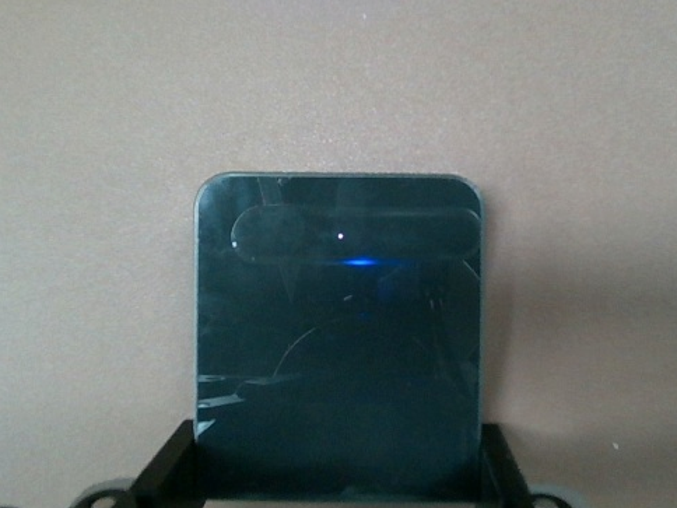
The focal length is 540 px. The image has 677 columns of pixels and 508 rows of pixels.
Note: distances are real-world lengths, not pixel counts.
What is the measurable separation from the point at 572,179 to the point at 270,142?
0.087m

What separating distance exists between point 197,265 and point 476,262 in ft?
0.233

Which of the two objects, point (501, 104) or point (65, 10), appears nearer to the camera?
point (501, 104)

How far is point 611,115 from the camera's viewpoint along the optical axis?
0.459 ft

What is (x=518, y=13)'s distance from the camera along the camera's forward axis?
0.145 meters

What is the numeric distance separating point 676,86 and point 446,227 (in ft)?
0.240

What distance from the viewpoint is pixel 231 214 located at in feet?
0.460

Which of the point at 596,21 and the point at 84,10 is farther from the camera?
the point at 84,10

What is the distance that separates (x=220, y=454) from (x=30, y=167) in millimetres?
112

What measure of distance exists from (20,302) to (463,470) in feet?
0.482

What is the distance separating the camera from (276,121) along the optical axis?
16.2cm

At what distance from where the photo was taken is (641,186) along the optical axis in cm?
13.8

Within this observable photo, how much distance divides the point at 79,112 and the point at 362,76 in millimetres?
92

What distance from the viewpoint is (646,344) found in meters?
0.139

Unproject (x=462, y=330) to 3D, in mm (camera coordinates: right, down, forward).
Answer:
(31, 19, 136)

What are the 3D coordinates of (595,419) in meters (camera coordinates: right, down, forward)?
(0.070, 0.045, 0.142)

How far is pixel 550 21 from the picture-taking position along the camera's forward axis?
14.3 cm

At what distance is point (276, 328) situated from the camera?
0.140m

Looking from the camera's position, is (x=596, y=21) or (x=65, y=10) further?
(x=65, y=10)

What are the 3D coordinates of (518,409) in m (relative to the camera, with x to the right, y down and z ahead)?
(0.050, 0.043, 0.147)

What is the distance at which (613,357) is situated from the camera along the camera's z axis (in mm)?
141
